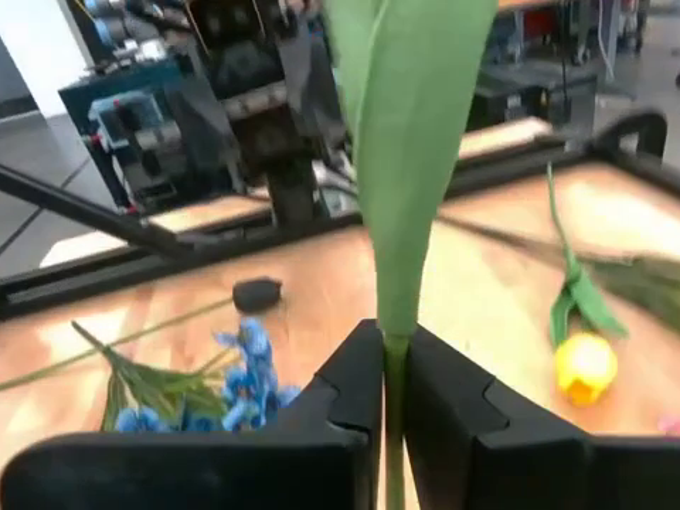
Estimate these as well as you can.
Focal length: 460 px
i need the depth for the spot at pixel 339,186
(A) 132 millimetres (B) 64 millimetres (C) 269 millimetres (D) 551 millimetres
(D)
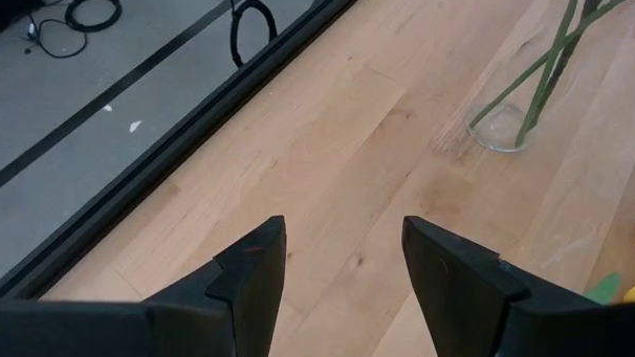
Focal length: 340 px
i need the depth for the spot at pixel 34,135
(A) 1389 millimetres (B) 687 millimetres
(A)
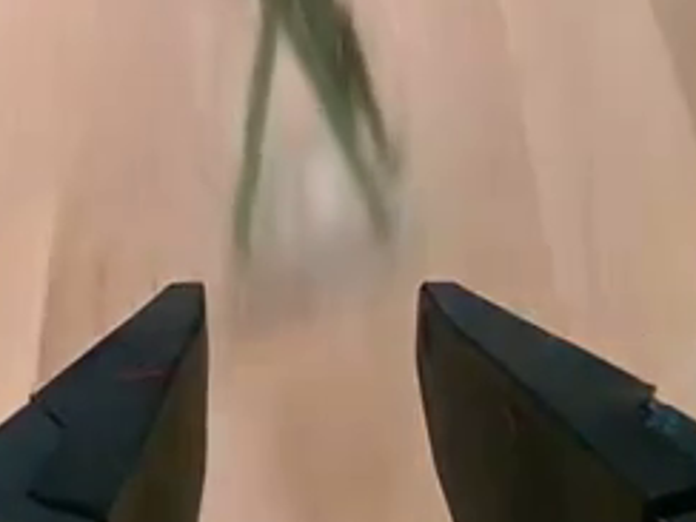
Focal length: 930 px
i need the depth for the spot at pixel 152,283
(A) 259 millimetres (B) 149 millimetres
(A)
